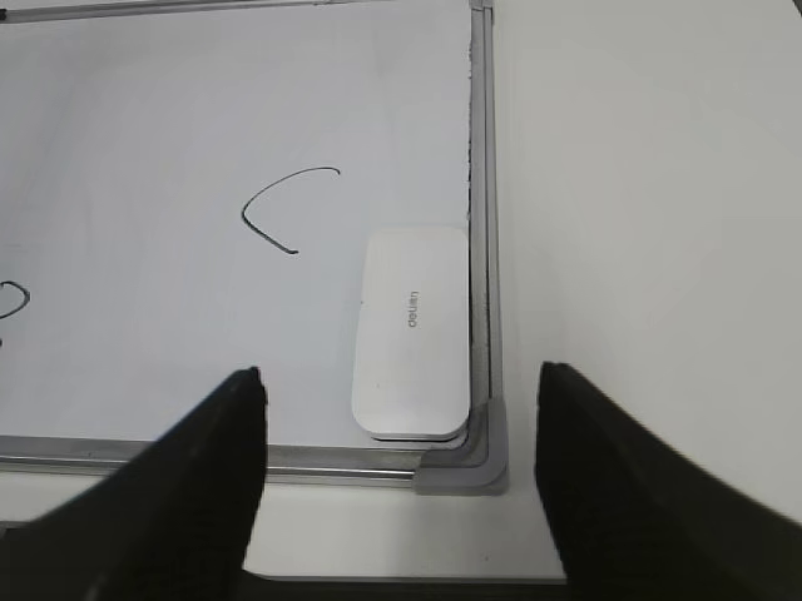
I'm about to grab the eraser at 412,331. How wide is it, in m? 0.065 metres
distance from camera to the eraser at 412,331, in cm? 35.8 centimetres
